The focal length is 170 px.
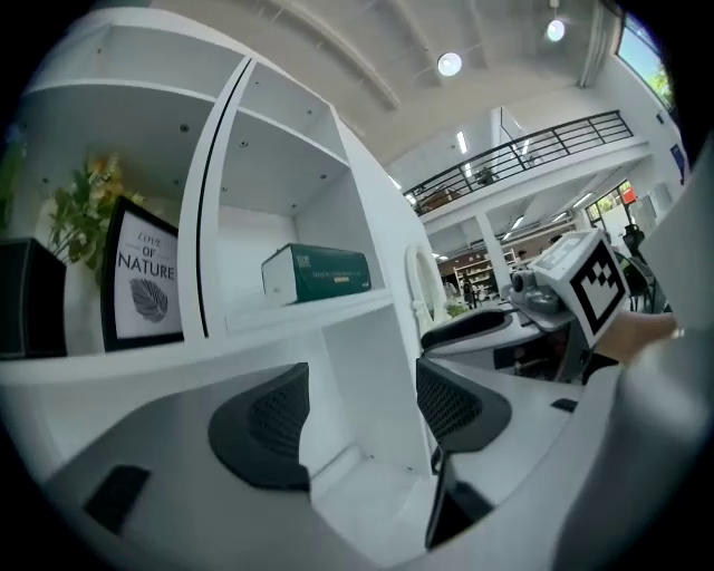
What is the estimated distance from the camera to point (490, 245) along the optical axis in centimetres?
289.0

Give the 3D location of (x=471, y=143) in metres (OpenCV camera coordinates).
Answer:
(3.546, -4.344, 3.819)

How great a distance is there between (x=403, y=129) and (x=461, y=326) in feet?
18.719

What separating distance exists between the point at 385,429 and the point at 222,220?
650 millimetres

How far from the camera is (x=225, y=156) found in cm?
21.1

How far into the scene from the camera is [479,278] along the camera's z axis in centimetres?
515.4

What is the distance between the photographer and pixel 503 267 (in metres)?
2.733

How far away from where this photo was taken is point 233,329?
4.54 inches

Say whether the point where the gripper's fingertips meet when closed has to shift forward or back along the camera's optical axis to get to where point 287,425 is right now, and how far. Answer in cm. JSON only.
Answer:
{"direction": "back", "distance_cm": 4.9}

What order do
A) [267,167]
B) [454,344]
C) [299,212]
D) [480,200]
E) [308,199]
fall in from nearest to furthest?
[454,344] → [267,167] → [308,199] → [299,212] → [480,200]

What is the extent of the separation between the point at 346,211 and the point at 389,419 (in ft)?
1.662

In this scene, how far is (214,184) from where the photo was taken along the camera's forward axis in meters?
0.123

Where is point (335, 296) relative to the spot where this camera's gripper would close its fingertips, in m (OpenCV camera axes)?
(-0.040, -0.033, 0.118)

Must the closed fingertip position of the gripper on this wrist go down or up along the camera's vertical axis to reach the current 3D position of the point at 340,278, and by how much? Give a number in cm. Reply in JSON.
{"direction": "up", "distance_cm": 5.7}

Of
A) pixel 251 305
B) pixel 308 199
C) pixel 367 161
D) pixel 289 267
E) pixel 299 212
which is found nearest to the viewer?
pixel 289 267

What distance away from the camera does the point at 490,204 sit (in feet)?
9.244

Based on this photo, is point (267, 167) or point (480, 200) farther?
point (480, 200)

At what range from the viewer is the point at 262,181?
0.307m

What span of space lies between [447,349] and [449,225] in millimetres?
4029

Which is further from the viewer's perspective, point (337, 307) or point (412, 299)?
point (412, 299)

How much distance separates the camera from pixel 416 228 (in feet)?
5.873

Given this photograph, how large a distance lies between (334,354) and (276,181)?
1.487 ft

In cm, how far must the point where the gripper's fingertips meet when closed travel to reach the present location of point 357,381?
34.6

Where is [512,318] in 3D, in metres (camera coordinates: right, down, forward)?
(0.150, 0.037, 0.129)

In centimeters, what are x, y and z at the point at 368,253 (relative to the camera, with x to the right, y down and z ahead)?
(2.0, -5.4, 33.3)

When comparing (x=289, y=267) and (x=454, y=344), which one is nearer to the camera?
(x=454, y=344)

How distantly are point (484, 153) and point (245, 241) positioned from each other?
199.31 inches
